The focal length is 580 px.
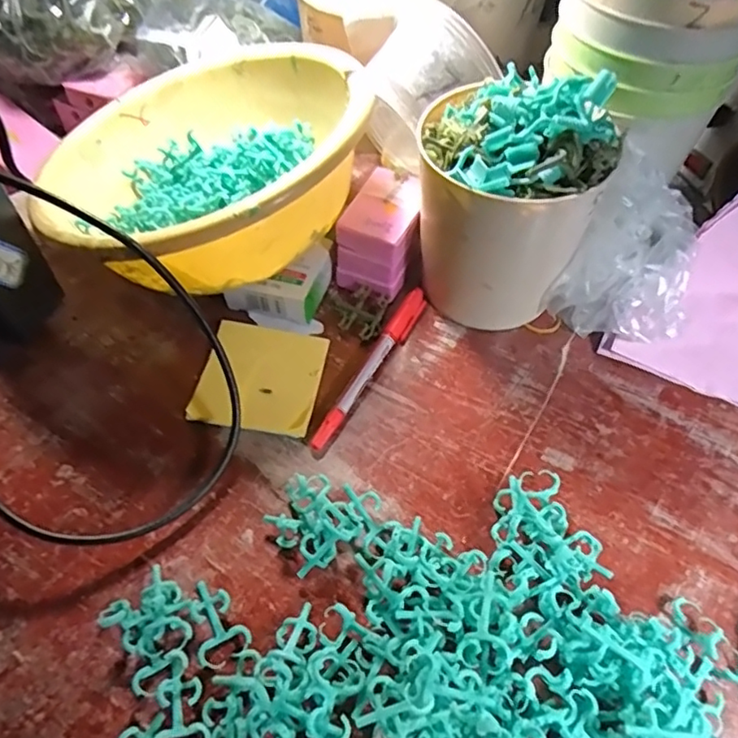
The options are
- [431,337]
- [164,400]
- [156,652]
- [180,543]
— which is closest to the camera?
[156,652]

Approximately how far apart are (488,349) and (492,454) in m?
0.081

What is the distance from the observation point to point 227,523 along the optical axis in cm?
32.0

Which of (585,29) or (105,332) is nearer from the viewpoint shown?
(585,29)

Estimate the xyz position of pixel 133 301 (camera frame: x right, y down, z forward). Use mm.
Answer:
(-165, -48, 405)

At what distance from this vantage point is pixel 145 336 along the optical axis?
391 mm

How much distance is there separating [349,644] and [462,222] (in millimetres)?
232

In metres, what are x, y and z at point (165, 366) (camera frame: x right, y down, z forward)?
(-0.134, -0.002, 0.379)

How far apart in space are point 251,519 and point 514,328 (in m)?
0.218

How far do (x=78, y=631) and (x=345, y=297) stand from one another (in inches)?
10.26

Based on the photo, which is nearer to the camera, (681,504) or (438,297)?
(681,504)

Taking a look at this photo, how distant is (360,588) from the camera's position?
299 mm

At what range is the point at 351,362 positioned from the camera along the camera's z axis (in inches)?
15.11

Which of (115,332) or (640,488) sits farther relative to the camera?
(115,332)

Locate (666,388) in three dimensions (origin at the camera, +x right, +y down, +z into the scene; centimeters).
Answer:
(19.3, 1.3, 37.4)

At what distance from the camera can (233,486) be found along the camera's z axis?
332mm

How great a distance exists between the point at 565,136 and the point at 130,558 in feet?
1.054

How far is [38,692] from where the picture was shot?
271mm

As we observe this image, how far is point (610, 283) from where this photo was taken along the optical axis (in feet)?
1.229

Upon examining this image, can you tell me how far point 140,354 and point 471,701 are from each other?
0.926 feet

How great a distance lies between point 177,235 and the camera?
11.95 inches

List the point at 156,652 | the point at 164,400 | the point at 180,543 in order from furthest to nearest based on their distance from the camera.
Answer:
1. the point at 164,400
2. the point at 180,543
3. the point at 156,652

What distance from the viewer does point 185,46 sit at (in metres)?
0.458
